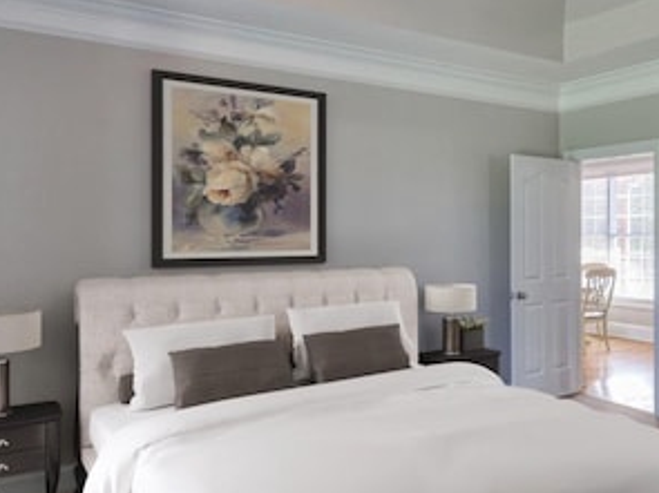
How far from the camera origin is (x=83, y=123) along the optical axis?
3835 millimetres

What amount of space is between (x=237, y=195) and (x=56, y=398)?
151 cm

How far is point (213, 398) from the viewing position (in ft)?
10.5

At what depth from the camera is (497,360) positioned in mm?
4523

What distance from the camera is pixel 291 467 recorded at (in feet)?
7.40

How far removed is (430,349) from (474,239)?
3.16 feet

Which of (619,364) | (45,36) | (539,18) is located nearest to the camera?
(45,36)

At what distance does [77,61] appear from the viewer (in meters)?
3.82

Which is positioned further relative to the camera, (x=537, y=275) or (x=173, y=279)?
(x=537, y=275)

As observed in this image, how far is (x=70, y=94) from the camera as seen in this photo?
380 centimetres

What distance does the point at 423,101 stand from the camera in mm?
4858

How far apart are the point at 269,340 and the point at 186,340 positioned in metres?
0.42

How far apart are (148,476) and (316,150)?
250 centimetres

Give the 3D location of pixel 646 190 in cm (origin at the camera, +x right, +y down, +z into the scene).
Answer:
(439, -78, 851)

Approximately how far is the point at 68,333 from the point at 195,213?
96 cm

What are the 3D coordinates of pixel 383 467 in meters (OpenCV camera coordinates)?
(0.19, 0.75, 2.21)

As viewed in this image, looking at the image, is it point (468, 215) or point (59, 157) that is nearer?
point (59, 157)

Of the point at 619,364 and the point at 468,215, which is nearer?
the point at 468,215

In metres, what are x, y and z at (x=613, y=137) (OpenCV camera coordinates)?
(2.31, -0.89, 5.04)

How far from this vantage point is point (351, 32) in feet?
13.5

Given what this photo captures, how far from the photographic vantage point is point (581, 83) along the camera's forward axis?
5204 millimetres

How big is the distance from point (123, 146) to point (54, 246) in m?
0.67

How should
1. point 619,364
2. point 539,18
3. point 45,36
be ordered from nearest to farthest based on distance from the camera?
1. point 45,36
2. point 539,18
3. point 619,364
